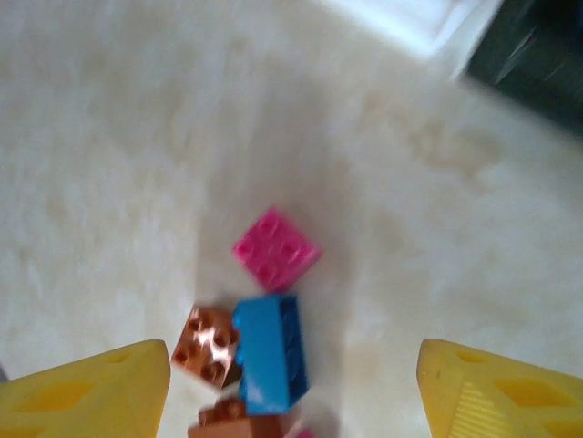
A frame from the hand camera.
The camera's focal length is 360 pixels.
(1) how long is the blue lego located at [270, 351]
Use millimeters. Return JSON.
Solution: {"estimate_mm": 48}
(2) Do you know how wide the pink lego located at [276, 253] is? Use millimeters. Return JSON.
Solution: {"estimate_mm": 34}
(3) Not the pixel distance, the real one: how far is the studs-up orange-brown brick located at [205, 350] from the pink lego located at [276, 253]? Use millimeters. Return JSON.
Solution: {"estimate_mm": 58}
